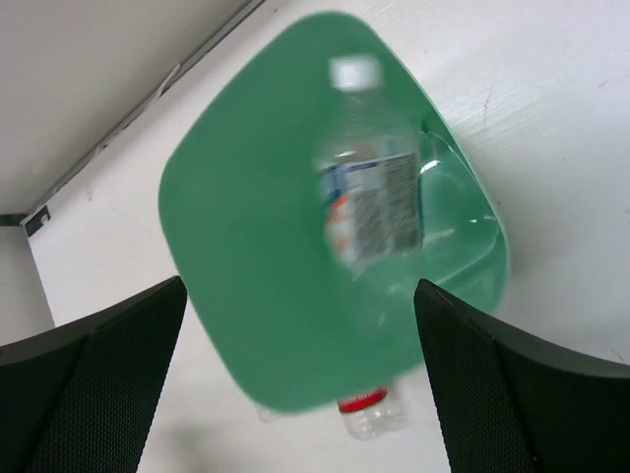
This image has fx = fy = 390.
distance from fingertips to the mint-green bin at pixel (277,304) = 18.4cm.
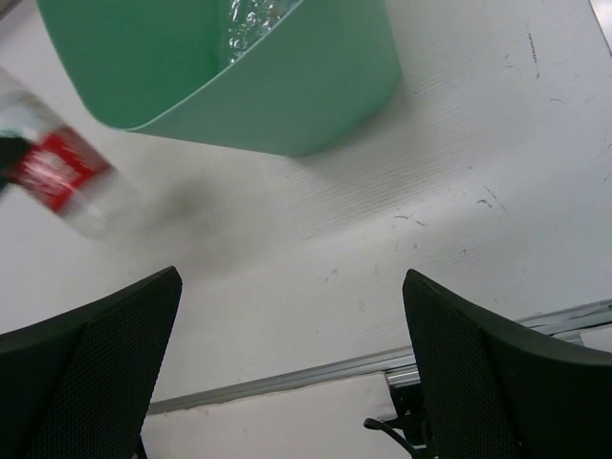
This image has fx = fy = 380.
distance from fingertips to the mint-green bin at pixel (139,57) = 25.3cm.
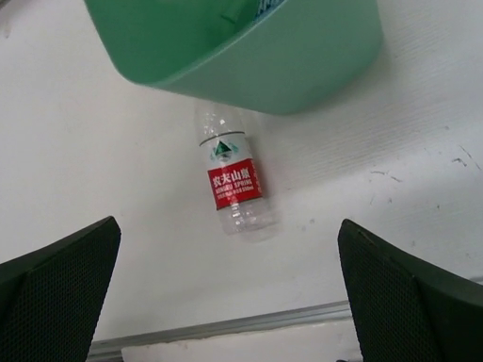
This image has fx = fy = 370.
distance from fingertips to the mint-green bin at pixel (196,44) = 30.7cm.
